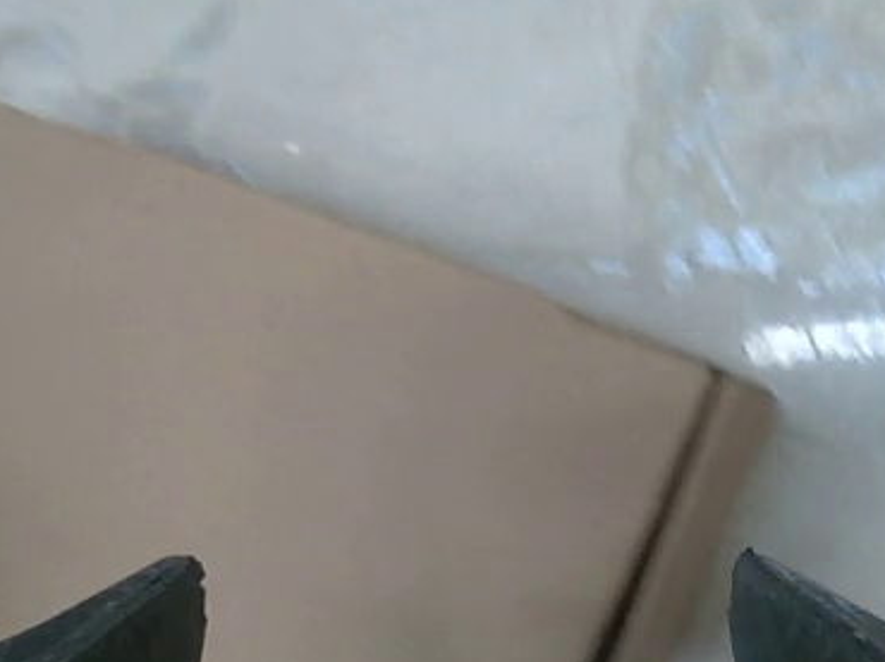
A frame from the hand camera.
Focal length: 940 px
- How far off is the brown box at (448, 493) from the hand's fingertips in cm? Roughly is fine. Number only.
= 6
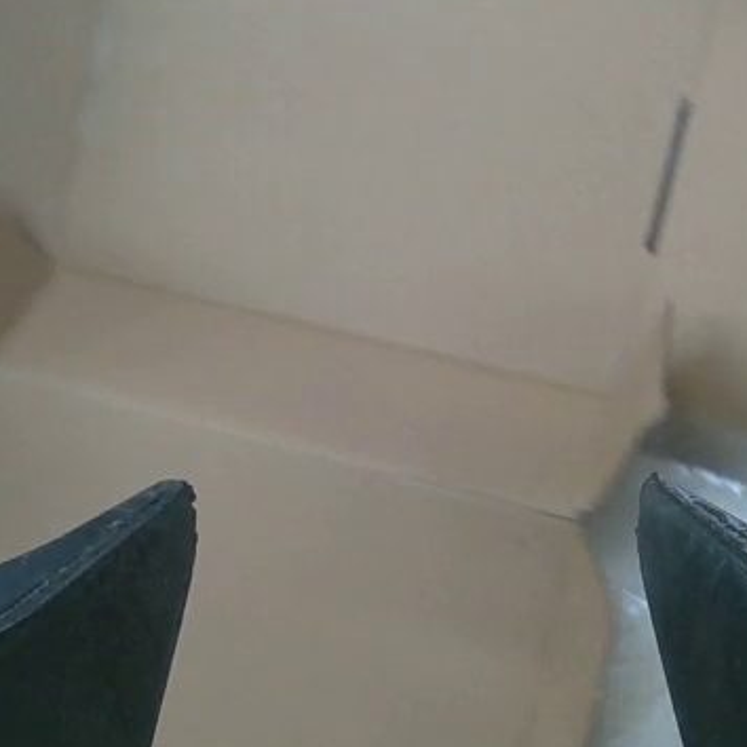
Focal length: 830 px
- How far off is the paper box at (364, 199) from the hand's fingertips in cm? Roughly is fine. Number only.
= 23
